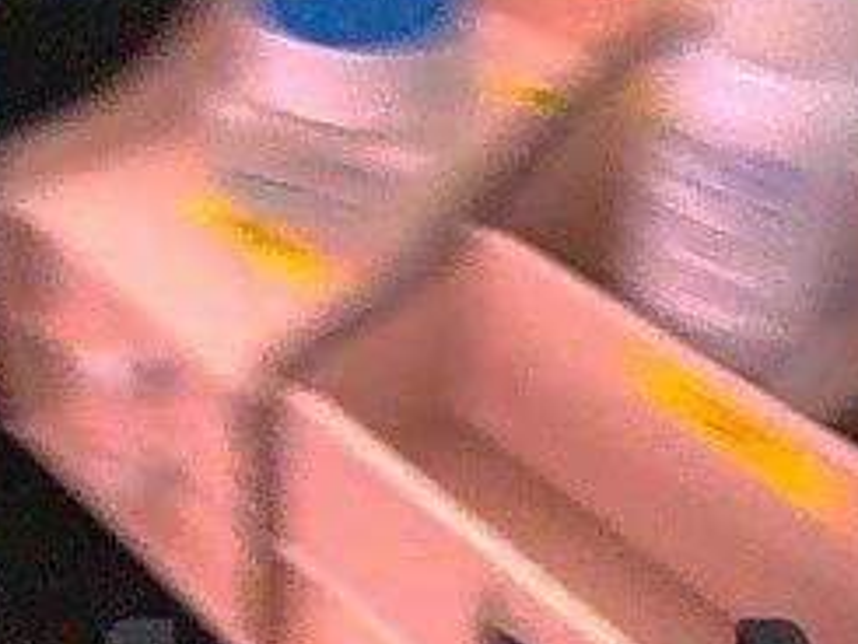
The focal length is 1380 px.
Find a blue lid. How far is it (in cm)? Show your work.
Location: (355, 1)
Endpoints: (260, 1), (467, 1)
Span in pixels = 467 − 260 = 207 px
Real span ≈ 4.8 cm
Depth = focal length × real span ÷ span in pixels = 1380 × 4.8 ÷ 207 = 32.0 cm
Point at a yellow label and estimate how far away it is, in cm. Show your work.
Location: (667, 383)
Endpoints: (635, 361), (839, 504)
Span in pixels = √((839 − 635)² + (504 − 361)²) = 249 px
Real span ≈ 4.9 cm
Depth = focal length × real span ÷ span in pixels = 1380 × 4.9 ÷ 249 = 27.2 cm
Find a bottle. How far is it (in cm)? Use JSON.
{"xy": [737, 236], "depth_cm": 27.1}
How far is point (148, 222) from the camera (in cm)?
34.8
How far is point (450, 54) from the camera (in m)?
0.315
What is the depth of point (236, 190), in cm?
35.2
